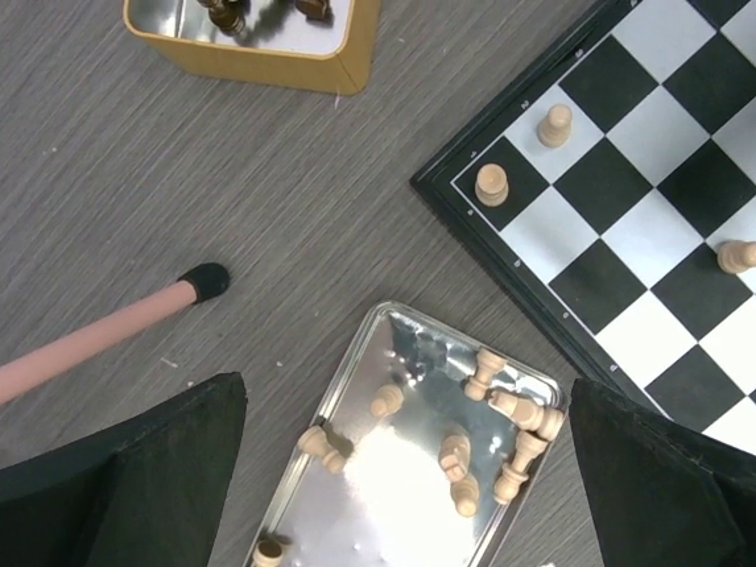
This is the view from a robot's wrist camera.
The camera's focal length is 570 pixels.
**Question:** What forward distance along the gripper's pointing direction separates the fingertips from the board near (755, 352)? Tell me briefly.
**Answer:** About 8.3 centimeters.

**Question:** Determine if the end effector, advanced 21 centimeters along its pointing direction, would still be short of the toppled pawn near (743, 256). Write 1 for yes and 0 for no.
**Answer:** 0

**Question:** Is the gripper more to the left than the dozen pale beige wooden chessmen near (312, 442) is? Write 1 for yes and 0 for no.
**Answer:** 0

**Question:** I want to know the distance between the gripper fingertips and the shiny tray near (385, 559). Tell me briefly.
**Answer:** Estimated at 21.3 centimeters.

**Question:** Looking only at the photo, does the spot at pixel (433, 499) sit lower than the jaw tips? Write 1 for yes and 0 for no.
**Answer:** 1.

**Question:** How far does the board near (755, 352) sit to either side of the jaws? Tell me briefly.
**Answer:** About 17.0 centimeters right.

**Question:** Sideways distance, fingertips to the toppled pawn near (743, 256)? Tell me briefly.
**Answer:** Best guess: 15.1 centimeters right.

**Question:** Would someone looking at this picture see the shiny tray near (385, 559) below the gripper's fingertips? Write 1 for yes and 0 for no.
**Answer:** 1.

